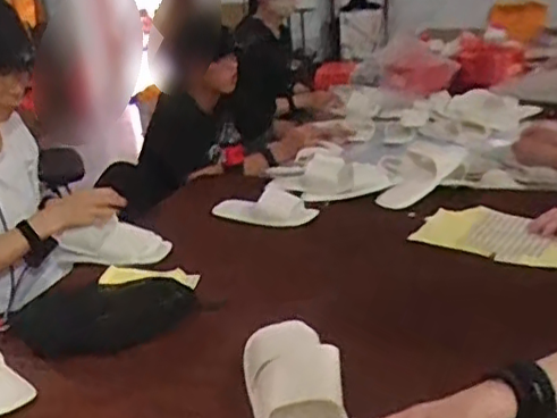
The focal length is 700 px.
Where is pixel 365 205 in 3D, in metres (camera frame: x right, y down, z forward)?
(0.189, -0.009, 1.530)

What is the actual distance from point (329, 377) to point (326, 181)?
2.724ft

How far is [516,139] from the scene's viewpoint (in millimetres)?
2223

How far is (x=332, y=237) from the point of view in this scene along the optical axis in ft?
4.80

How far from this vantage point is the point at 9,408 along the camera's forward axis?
951mm

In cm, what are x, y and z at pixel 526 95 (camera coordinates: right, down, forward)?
(94.3, -42.9, 268.9)

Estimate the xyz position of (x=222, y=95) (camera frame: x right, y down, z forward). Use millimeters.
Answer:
(-188, -382, 2380)

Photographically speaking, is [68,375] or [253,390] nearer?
[253,390]

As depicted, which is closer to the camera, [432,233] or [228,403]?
[228,403]

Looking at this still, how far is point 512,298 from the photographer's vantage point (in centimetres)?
135.9

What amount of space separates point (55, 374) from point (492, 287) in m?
0.80

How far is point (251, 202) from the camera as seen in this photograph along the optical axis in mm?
1503

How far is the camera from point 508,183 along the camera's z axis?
1.72 m

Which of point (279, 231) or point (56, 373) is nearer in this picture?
point (56, 373)

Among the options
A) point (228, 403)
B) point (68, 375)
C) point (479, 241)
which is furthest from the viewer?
point (479, 241)

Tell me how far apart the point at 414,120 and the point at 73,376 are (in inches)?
73.24

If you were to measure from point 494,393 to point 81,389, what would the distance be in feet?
1.86

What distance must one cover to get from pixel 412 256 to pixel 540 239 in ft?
0.78

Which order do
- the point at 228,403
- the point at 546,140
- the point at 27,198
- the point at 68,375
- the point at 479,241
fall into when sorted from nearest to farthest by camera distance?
1. the point at 228,403
2. the point at 68,375
3. the point at 479,241
4. the point at 27,198
5. the point at 546,140

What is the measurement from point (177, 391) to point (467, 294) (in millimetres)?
666

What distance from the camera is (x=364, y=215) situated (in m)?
1.48

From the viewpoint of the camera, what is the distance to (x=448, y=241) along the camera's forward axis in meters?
1.37

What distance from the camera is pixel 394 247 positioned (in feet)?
4.55
